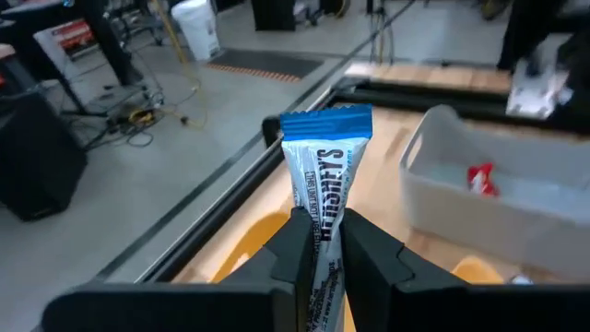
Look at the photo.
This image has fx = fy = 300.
How far past the fingertips, in the pointing direction, is the orange basket at 245,242? A rough figure will do. Use a full sentence.
Answer:
Projected onto the approach axis, the distance from the fingertips to the orange basket at 245,242 comes to 133 mm.
Compared with the jaws, is the orange basket at 245,242 on the left or the right? Use a full sentence.
Answer:
To grasp the orange basket at 245,242, the jaws have to slide left.
What planar nudge makes the fingers point straight at the blue-and-white candy bar at 324,175? A rough figure will do. Use a full sentence.
Answer:
In the wrist camera view, aligning the jaws with the blue-and-white candy bar at 324,175 takes a move of 1 mm to the left and 19 mm up.
Vertically, in the gripper's view, how far is the orange basket at 245,242 from the jaws' center line? A rough figure will do. Use a full sentence.
Answer:
In the wrist camera image, the vertical offset of the orange basket at 245,242 from the gripper's pointing line is 98 mm down.
